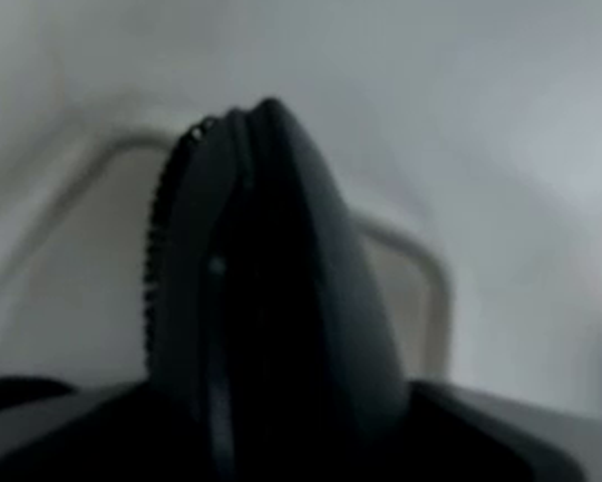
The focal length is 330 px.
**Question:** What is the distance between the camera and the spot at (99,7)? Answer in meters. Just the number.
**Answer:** 0.11

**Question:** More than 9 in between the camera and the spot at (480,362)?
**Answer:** Nope

